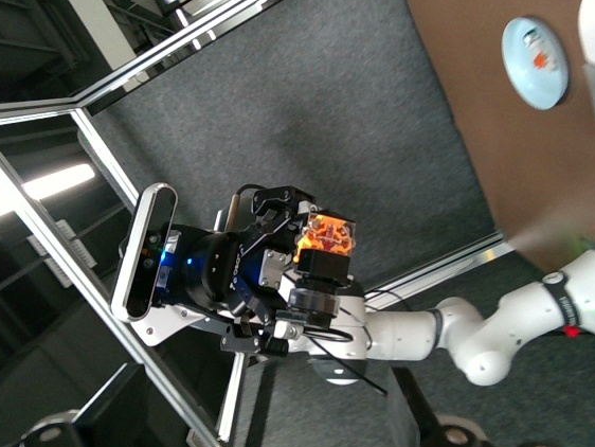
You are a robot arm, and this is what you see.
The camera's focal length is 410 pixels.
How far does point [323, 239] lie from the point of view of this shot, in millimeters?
295 millimeters
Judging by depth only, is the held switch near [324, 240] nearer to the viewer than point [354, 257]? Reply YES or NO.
YES
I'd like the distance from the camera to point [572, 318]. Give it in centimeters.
87.0 centimeters
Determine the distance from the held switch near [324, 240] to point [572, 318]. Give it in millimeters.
833 millimeters
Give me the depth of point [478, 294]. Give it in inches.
58.0 inches
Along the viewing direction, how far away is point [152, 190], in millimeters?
387 millimeters
